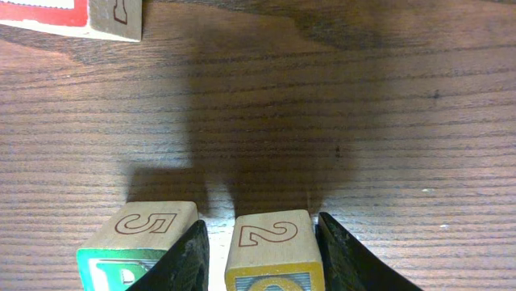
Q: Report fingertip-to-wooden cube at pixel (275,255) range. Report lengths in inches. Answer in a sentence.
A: It's 0.7 inches.
